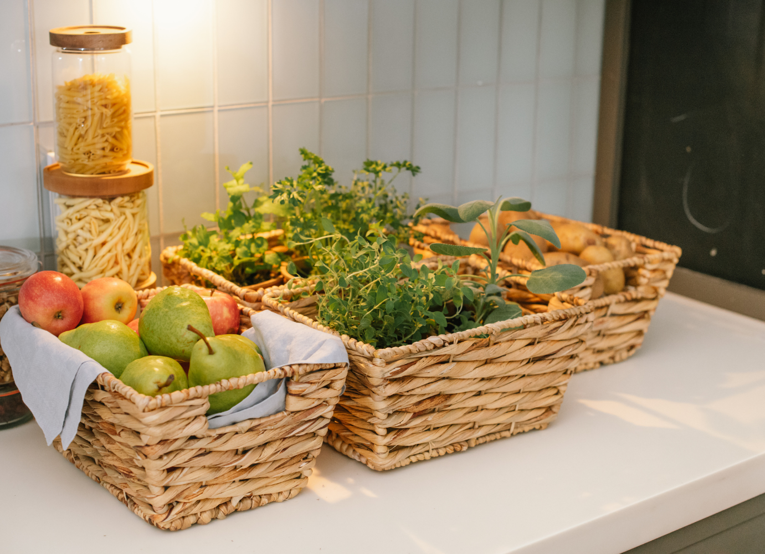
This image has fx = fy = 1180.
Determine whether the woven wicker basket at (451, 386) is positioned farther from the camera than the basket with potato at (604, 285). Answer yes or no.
no
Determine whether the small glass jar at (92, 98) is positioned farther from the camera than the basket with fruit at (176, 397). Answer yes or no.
yes
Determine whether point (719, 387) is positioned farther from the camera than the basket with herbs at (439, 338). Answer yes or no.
yes
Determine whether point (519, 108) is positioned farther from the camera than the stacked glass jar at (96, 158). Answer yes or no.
yes
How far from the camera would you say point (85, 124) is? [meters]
1.375 m
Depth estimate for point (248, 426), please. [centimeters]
116.7 cm
